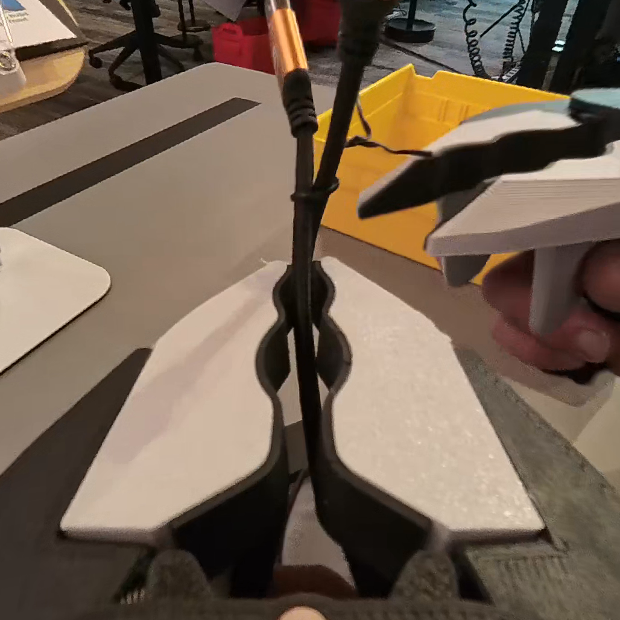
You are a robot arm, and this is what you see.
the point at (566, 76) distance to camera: 242.7 centimetres
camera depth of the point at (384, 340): 9.6 centimetres
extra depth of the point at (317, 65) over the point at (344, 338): 297.9 centimetres
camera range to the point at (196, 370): 8.9 centimetres
